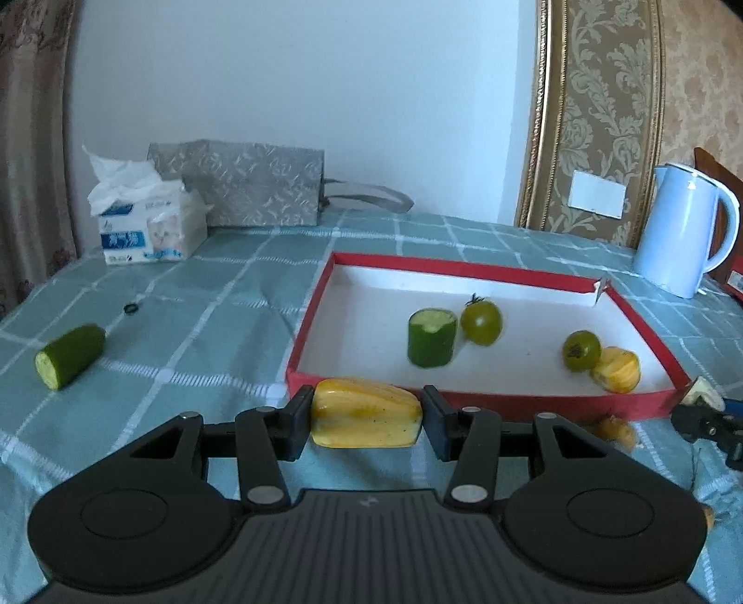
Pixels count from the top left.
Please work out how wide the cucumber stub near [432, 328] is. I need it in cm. approximately 3.3 cm
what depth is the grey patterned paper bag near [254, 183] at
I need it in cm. approximately 47.7 cm
